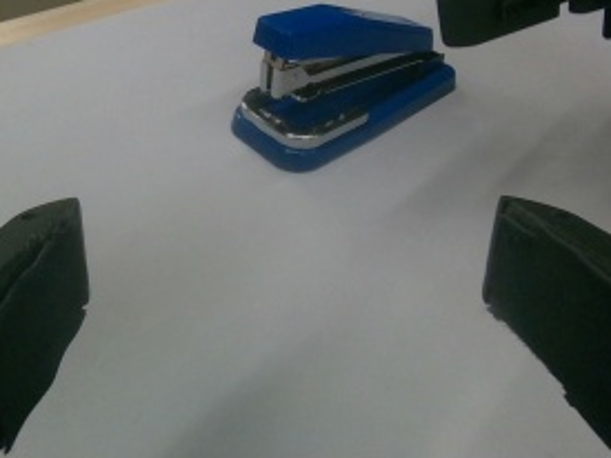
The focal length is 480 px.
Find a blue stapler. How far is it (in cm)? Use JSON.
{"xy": [354, 72], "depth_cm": 24.5}
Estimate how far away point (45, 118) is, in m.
0.27
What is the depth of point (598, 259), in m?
0.07
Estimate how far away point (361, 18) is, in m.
0.23
